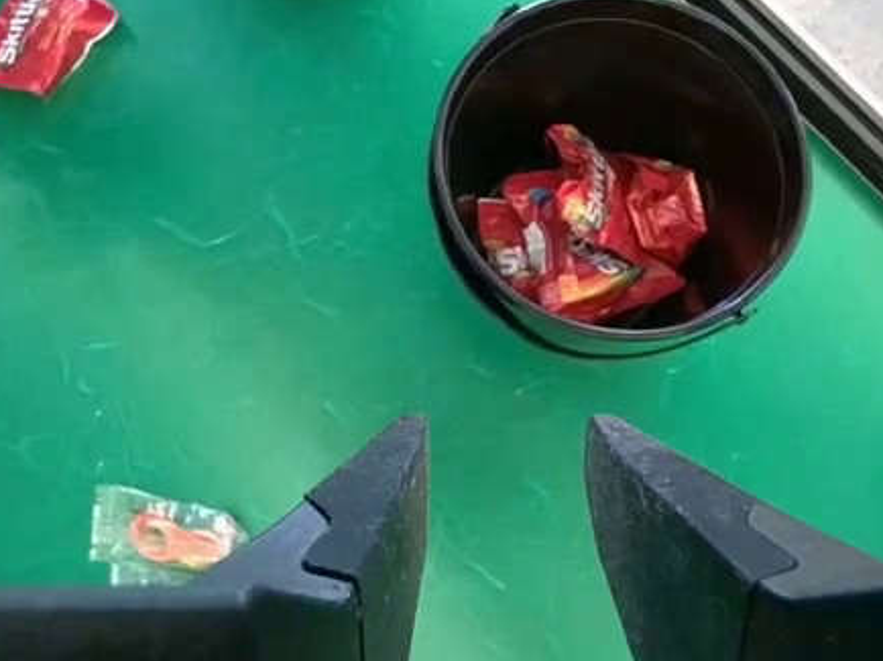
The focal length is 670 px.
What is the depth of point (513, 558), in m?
0.337
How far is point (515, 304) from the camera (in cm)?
24.4
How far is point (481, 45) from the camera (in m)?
0.263
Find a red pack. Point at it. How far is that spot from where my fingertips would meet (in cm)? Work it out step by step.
Where the fingertips would meet: pixel (525, 452), depth ≈ 10.9 cm
Red pack: pixel (53, 19), depth ≈ 37.6 cm
Forward = object depth − fingertip depth = 37.6 − 10.9 = 26.7 cm
Right of the fingertips ≈ -24.4 cm
Down from the fingertips ≈ -20.2 cm
Straight-line distance = √(forward² + right² + down²) = √(26.7² + (-24.4)² + (-20.2)²) = 41.4 cm
